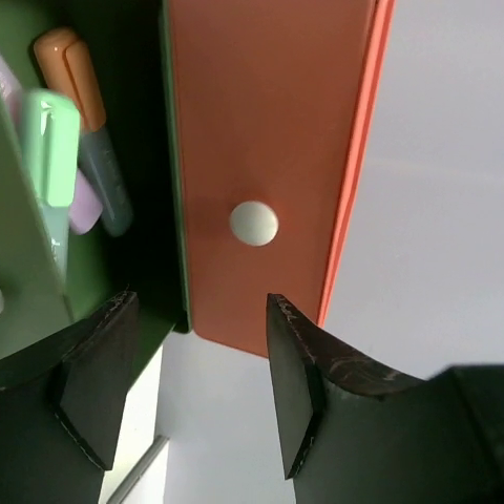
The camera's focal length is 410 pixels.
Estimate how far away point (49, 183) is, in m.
0.164
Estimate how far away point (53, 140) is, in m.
0.160
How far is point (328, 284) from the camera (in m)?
0.193
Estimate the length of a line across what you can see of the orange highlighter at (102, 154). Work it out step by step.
Physical span ≈ 10.6 cm
Opposite edges: (52, 30), (130, 222)
Span in pixels = sqrt((130 - 52)^2 + (222 - 30)^2) = 207 px
